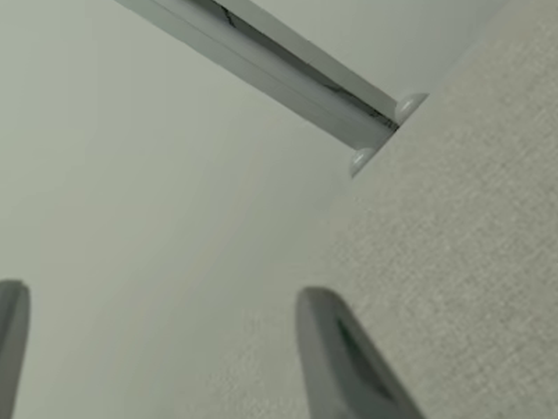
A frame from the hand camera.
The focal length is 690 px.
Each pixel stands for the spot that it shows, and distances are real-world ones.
measured distance pixel <238, 137> to pixel <259, 199>: 78 millimetres
which nearer pixel <132, 341> or pixel <163, 167>: pixel <163, 167>
distance between pixel <39, 191> and pixel <189, 205>: 166 millimetres
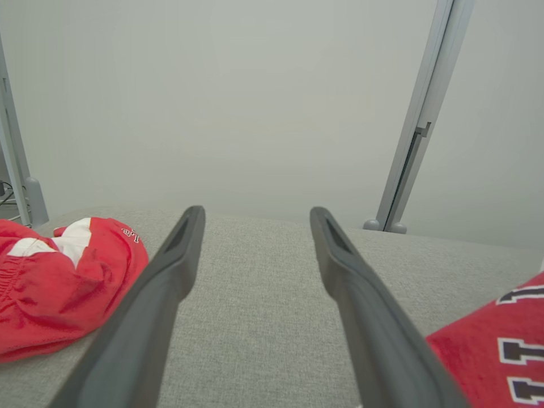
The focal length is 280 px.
measured distance pixel <233, 201> to pixel <150, 180>: 230 millimetres
which nearer pixel <184, 122> or pixel <111, 246>: pixel <111, 246>
distance between pixel <184, 122> and pixel <198, 107>: 51 millimetres
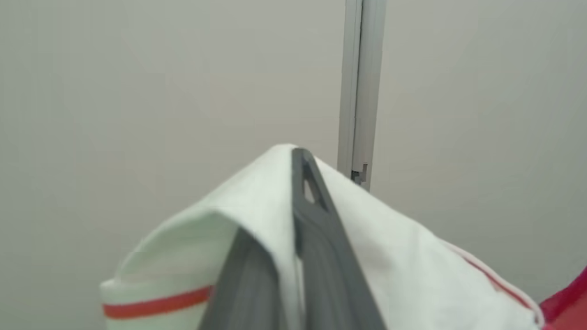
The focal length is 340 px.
measured distance pixel <26, 227> to pixel <527, 97>: 901 millimetres
which nearer pixel <110, 165> or pixel <490, 220>: pixel <110, 165>
distance between pixel <356, 141> and pixel <110, 165>: 397 millimetres
